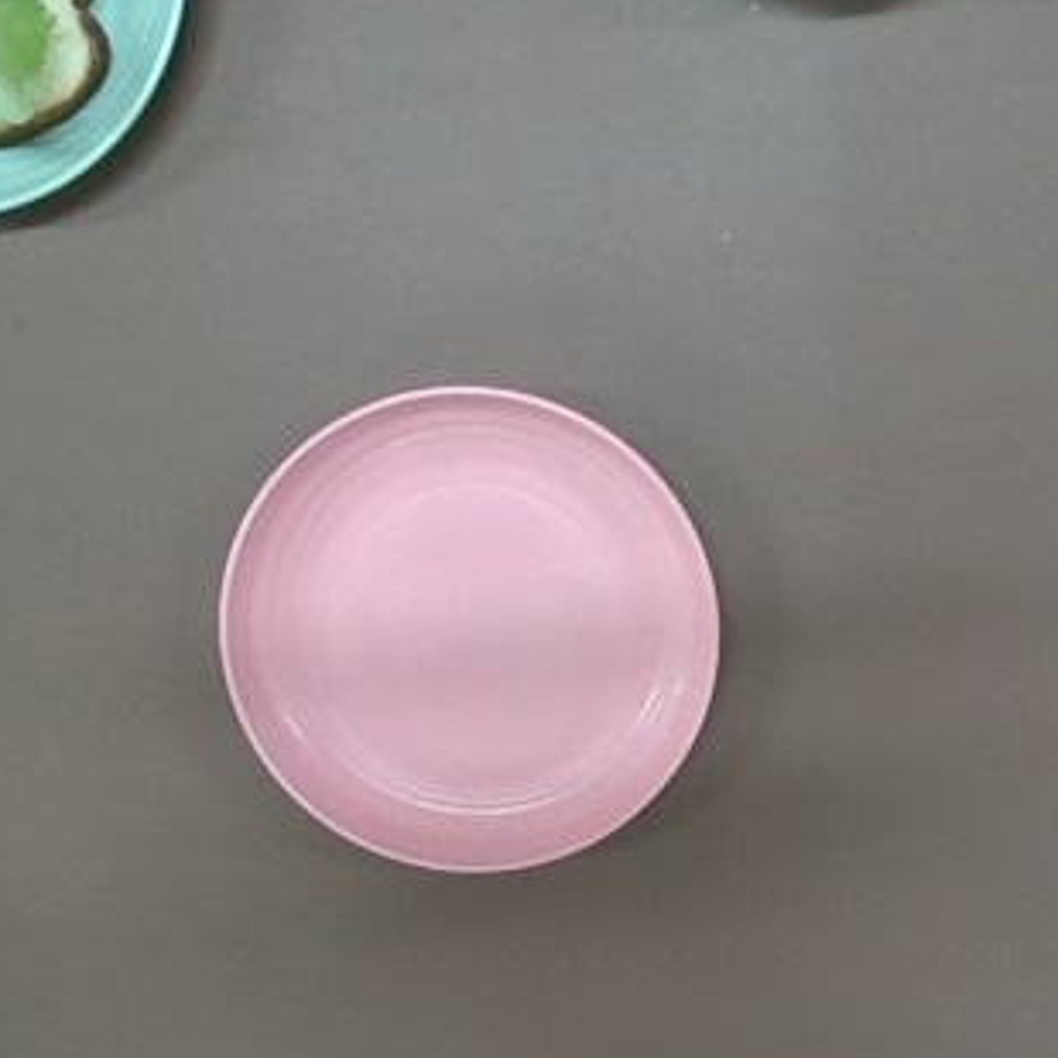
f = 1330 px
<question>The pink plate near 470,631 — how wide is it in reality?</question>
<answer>20.0cm</answer>
